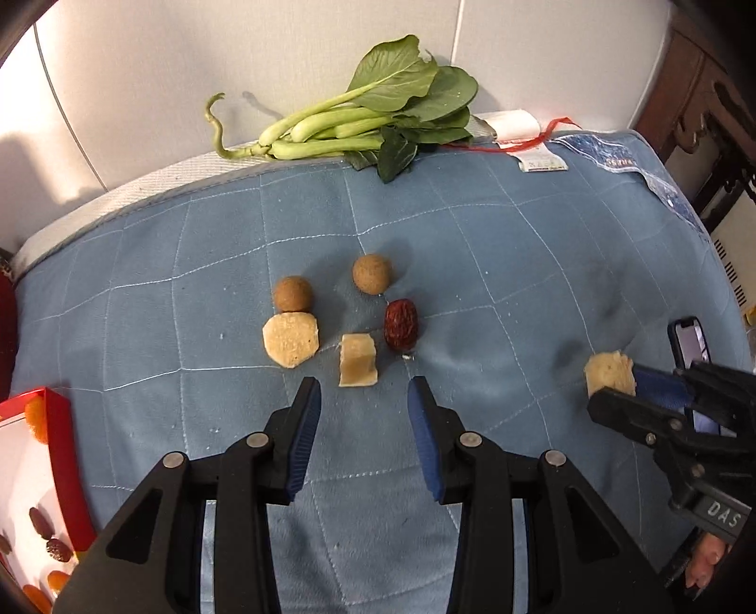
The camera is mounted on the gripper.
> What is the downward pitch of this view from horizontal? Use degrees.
65 degrees
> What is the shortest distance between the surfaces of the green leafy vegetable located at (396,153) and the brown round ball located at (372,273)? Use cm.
8 cm
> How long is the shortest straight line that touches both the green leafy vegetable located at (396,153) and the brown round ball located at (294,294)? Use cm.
10 cm
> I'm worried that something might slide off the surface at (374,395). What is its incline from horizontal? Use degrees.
0 degrees
